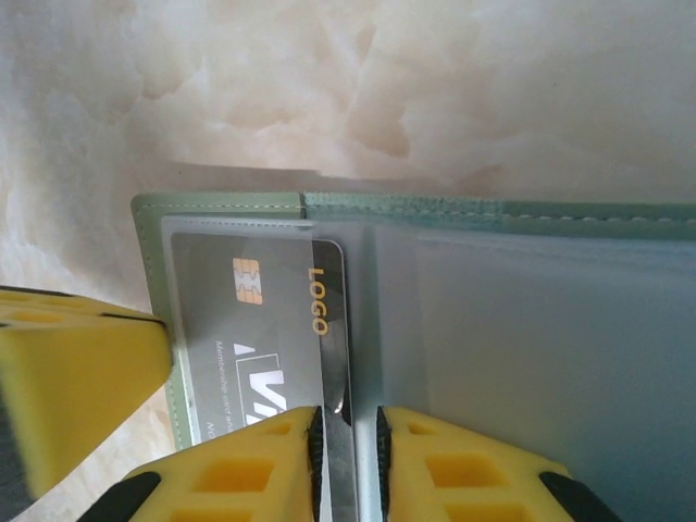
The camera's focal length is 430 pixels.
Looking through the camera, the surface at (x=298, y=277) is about 9.2 centimeters away.
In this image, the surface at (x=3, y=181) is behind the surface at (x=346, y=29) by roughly 12.0 centimeters.
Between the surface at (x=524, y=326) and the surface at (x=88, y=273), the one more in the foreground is the surface at (x=524, y=326).
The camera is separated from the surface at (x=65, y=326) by 9.1 centimeters.
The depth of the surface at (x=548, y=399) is 6.4 centimeters.
